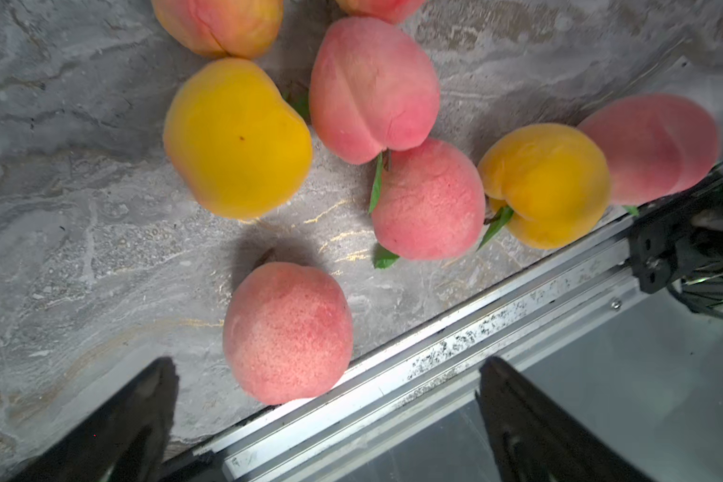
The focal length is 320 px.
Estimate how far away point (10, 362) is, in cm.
21.2
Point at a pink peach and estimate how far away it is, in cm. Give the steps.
Pixel: (287, 332)
Edges: (228, 305), (348, 363)
Apparent size = sqrt((348 - 228)**2 + (363 - 305)**2) = 133 px
True size ~ 7.9 cm
Distance from the camera = focal length * true size / apparent size = 320 * 7.9 / 133 = 19.0 cm
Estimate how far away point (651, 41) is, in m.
0.273
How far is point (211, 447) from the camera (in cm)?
25.4
